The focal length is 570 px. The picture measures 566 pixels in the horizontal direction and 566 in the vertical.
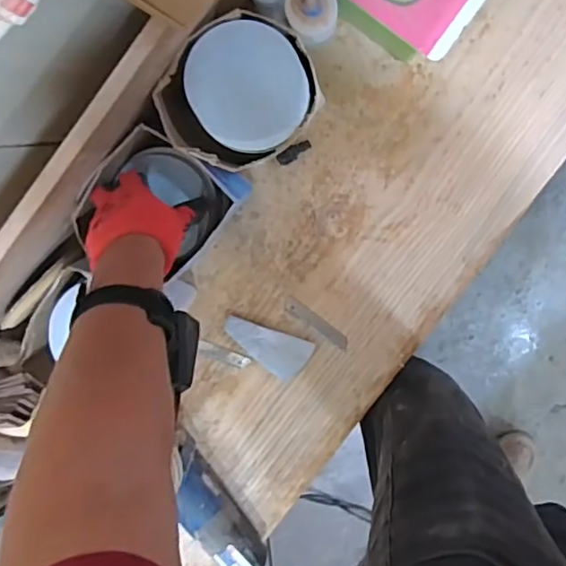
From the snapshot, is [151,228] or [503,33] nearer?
[151,228]

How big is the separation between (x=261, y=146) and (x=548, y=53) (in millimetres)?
391

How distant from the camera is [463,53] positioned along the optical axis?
0.662m

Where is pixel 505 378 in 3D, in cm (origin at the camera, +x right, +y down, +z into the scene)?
(51.3, 21.3, 127.4)

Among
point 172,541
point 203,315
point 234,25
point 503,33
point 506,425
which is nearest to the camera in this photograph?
point 172,541

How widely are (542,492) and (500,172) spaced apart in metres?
0.961

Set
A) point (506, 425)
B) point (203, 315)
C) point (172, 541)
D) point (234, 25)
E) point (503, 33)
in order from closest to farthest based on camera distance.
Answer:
point (172, 541), point (234, 25), point (503, 33), point (203, 315), point (506, 425)

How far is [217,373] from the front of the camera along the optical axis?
31.96 inches

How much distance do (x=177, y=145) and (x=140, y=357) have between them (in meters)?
0.263

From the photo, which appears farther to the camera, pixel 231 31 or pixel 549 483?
pixel 549 483

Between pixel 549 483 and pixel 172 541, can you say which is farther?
pixel 549 483

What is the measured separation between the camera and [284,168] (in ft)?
2.377

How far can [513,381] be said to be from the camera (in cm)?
127.6

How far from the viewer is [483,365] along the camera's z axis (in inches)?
49.94

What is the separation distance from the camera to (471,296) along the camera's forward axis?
48.21 inches

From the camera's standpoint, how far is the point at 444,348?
1260 millimetres

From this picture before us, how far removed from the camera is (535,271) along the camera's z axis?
1.201 metres

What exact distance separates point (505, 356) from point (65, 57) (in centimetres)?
104.5

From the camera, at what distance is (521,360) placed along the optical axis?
1.262 meters

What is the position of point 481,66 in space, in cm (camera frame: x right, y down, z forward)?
(25.2, -27.5, 66.4)

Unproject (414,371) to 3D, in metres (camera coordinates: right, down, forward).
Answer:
(0.192, 0.122, 0.813)

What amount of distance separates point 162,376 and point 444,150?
17.77 inches

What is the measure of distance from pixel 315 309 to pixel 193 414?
21.9 centimetres
